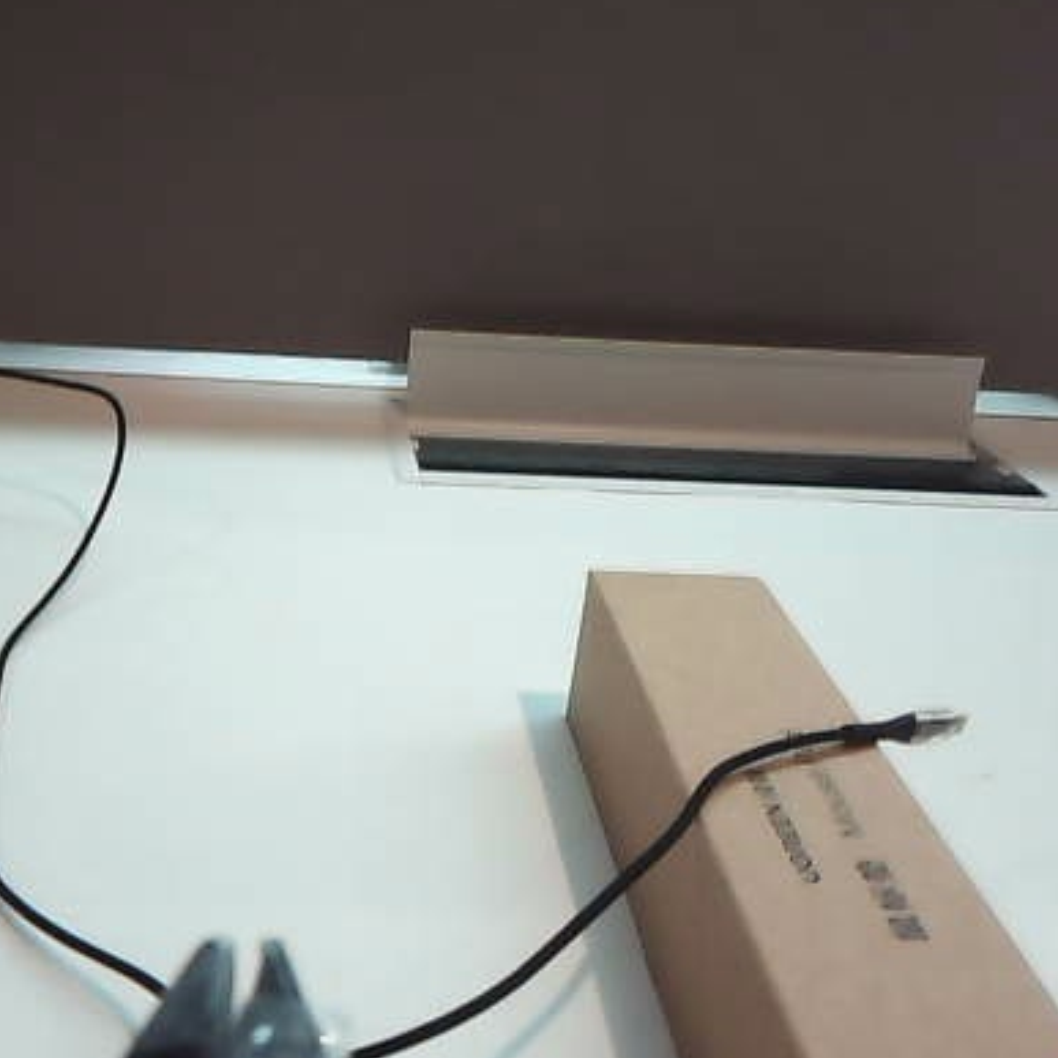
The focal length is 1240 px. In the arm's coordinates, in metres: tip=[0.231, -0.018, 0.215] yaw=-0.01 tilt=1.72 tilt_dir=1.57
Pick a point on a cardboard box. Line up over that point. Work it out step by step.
Cardboard box: pixel (835, 903)
Going straight down, the gripper lands: below the picture
Gap right in the picture: about 0.130 m
Gap up in the picture: about 0.177 m
Picture right, in the arm's axes = (cos(yaw), sin(yaw)) = (cos(-0.01), sin(-0.01)) = (1.000, -0.010)
Picture up, in the arm's axes = (-sin(yaw), cos(yaw)) = (0.010, 1.000)
Move = gap right * picture right + gap up * picture up = 0.130 * (1.000, -0.010) + 0.177 * (0.010, 1.000) = (0.132, 0.176) m
Goal = tip + move = (0.231, -0.018) + (0.132, 0.176) = (0.363, 0.158) m
Length of the move = sqrt(0.132^2 + 0.176^2) = 0.220 m
Lined up to begin with (within 0.02 m)? 0.220 >= 0.02, so no
